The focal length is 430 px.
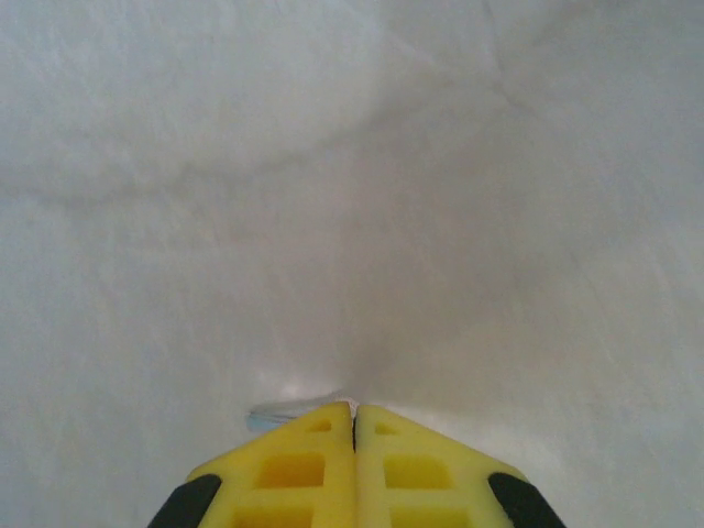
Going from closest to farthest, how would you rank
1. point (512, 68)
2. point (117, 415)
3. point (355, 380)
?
point (512, 68) < point (355, 380) < point (117, 415)

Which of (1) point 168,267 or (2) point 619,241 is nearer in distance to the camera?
(2) point 619,241

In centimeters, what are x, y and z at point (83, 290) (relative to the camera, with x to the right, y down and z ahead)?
(-7.1, 0.7, 11.6)

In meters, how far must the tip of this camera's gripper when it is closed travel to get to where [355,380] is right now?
0.013

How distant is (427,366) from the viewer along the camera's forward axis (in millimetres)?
98

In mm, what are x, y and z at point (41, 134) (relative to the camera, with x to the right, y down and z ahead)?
(-76, -33, 107)

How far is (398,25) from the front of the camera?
0.270 feet

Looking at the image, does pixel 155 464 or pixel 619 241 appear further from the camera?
pixel 155 464

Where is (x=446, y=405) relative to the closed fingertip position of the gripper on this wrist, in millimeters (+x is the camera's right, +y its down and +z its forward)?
(21, -3, 6)

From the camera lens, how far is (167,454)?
0.402 feet

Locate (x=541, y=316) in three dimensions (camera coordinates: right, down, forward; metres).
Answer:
(0.040, 0.010, 0.089)

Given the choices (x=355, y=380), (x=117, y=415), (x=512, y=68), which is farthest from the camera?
(x=117, y=415)

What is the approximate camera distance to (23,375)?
0.129m

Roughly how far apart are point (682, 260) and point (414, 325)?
5.3cm

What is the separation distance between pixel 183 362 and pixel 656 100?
0.388 ft

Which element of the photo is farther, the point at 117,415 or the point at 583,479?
the point at 117,415

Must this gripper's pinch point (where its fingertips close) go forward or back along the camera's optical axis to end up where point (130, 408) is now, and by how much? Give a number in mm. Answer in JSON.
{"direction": "forward", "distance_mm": 29}

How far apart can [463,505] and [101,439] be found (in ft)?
0.375

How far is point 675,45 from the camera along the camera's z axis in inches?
2.88

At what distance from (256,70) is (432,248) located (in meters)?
0.053

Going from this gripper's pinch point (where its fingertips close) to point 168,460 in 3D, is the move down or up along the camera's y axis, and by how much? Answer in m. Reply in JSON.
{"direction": "down", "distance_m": 0.021}

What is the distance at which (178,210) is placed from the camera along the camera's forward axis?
10.3cm

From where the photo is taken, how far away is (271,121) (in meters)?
0.093

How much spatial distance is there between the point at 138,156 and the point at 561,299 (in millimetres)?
100

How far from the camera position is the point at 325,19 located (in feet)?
0.279

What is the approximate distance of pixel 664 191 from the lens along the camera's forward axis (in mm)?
79
